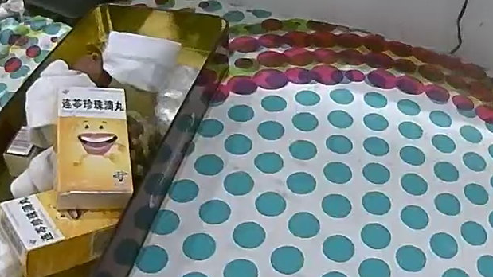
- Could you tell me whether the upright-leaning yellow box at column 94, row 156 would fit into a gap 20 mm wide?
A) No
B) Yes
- A) No
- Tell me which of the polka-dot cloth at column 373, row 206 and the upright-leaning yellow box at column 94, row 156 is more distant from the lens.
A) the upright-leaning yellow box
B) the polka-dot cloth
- B) the polka-dot cloth
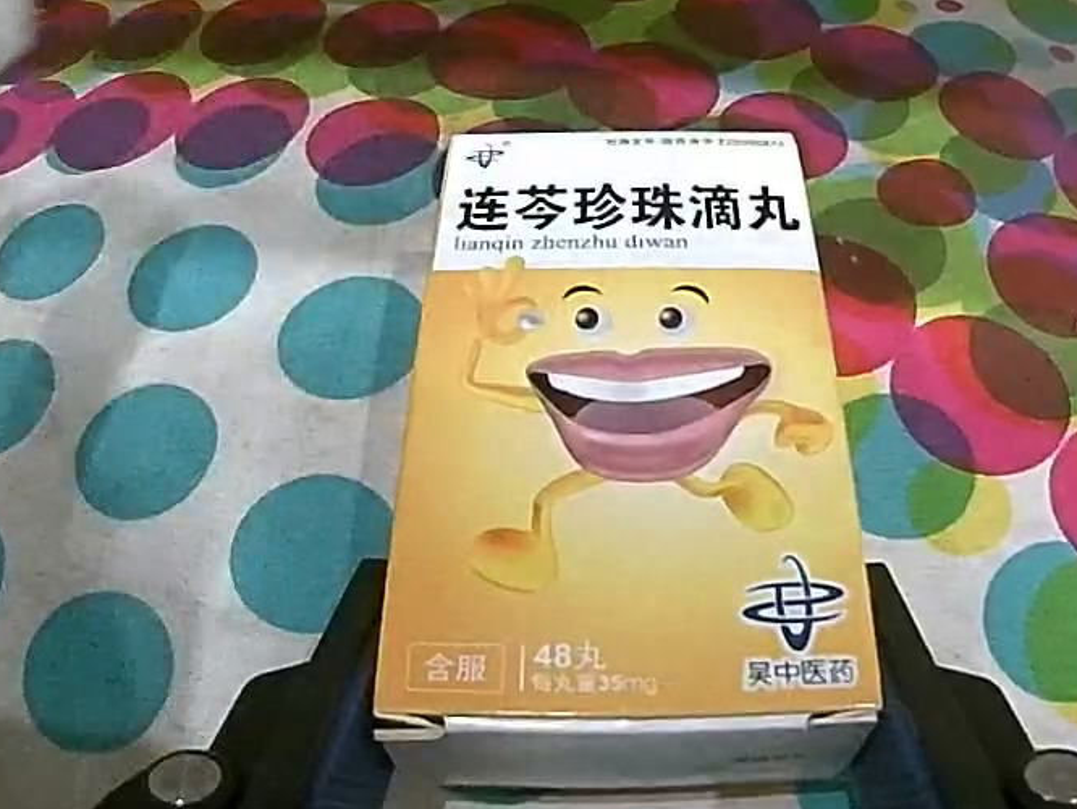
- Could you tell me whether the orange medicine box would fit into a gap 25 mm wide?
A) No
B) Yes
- A) No
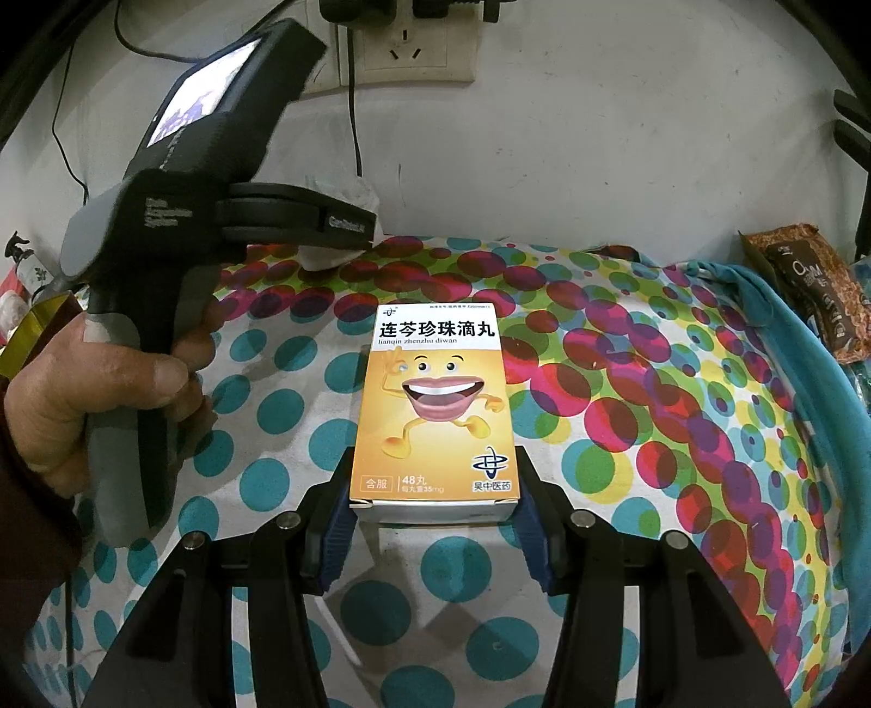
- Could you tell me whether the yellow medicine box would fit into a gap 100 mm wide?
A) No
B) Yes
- B) Yes
